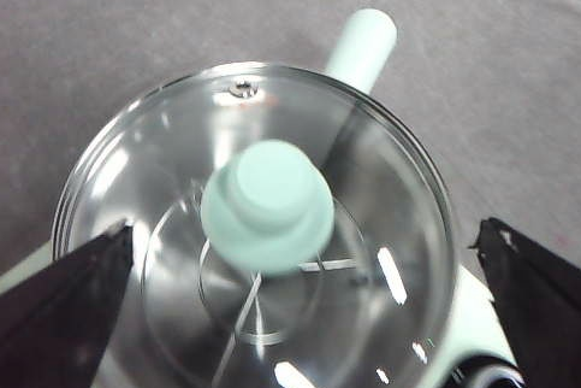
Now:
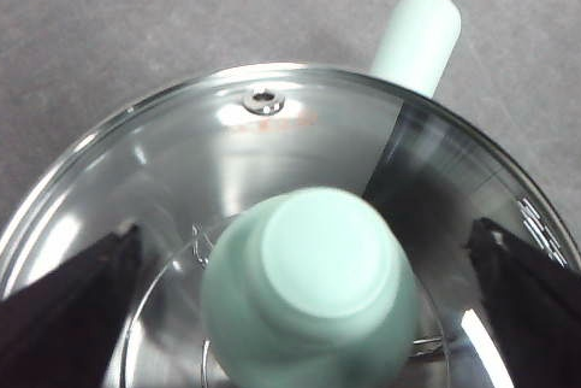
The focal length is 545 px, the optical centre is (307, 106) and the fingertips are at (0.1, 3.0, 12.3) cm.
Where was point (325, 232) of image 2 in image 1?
[275, 165]
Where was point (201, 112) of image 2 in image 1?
[200, 97]
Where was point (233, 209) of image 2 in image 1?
[220, 162]
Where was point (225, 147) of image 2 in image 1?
[216, 122]
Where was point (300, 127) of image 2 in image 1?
[268, 107]
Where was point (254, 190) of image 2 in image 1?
[236, 151]
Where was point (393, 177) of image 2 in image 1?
[328, 145]
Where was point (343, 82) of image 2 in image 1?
[301, 79]
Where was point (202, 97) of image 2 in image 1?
[202, 87]
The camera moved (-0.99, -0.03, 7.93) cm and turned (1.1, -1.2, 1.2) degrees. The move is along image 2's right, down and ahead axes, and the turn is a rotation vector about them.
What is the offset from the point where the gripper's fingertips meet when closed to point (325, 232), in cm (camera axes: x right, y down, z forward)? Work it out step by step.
Match in image 1: (275, 165)
Lens distortion: small
Corrected for the turn = (275, 165) rotated by (-1.1, 1.2, -1.2) degrees = (288, 176)
Disparity in y = 176 - 232 = -56 px
Pixels from centre = 176 - 106 = 70 px
Depth = (focal length * move down - pixels from centre * move ahead) / disparity = (545 * (-0.03) - 70 * 7.93) / (-56) = (-16.35 - 555.1) / (-56) = -571.45 / (-56) = 10.2 cm
Right of the camera = (x - centre x) * depth / focal length = (325 - 307) * 10.2 / 545 = 0.3 cm
Down from the camera = (y - centre y) * depth / focal length = (232 - 106) * 10.2 / 545 = 2.4 cm
Offset = (right, down, depth) - fingertips = (0.3, 2.4, 10.2) - (0.1, 3.0, 12.3) = (0.2, -0.6, -2.1) cm
Is that point where the fingertips would close? maybe
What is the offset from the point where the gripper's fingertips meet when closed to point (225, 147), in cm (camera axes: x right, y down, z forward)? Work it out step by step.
Match in image 1: (216, 122)
Lens distortion: small
Corrected for the turn = (216, 122) rotated by (-1.1, 1.2, -1.2) degrees = (228, 134)
Disparity in y = 134 - 147 = -13 px
Pixels from centre = 134 - 106 = 28 px
Depth = (focal length * move down - pixels from centre * move ahead) / disparity = (545 * (-0.03) - 28 * 7.93) / (-13) = (-16.35 - 222.04) / (-13) = -238.39 / (-13) = 18.3 cm
Right of the camera = (x - centre x) * depth / focal length = (225 - 307) * 18.3 / 545 = -2.8 cm
Down from the camera = (y - centre y) * depth / focal length = (147 - 106) * 18.3 / 545 = 1.4 cm
Offset = (right, down, depth) - fingertips = (-2.8, 1.4, 18.3) - (0.1, 3.0, 12.3) = (-2.9, -1.6, 6.0) cm
Is that point where the fingertips would close? no
